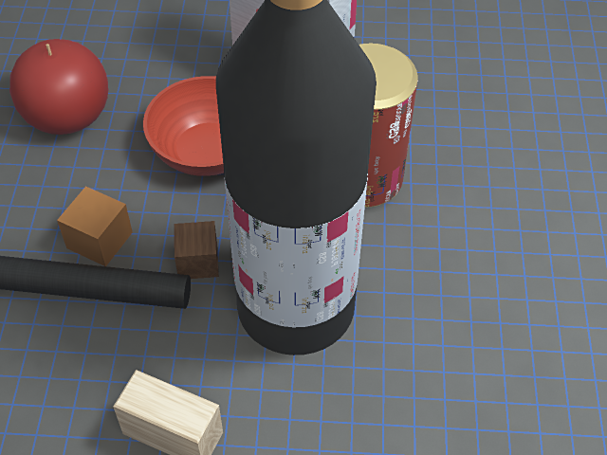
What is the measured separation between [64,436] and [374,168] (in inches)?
11.60

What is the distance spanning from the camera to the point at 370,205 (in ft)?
2.465

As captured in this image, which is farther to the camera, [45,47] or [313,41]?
[45,47]

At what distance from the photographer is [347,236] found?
0.584 metres

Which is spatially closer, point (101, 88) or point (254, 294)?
point (254, 294)

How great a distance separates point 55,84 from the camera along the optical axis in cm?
74.6

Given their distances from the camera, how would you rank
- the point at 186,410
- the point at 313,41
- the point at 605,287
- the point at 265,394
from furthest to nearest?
the point at 605,287 > the point at 265,394 > the point at 186,410 > the point at 313,41

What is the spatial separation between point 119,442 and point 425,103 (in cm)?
39.1

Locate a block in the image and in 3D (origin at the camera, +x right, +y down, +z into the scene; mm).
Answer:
(168, 417), at (-86, 121, 601)

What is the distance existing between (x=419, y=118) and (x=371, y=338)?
224 mm

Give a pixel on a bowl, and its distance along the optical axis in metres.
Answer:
[186,126], 0.801 metres

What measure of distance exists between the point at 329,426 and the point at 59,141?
34.1 centimetres

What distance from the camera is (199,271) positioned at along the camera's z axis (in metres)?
0.710

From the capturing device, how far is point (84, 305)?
27.66 inches

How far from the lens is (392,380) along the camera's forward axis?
2.191 ft

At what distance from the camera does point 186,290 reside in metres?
0.690

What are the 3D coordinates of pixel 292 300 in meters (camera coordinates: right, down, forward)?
(-0.007, 0.048, 0.619)

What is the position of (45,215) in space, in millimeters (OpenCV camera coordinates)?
(-206, -9, 752)

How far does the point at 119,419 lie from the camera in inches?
24.44
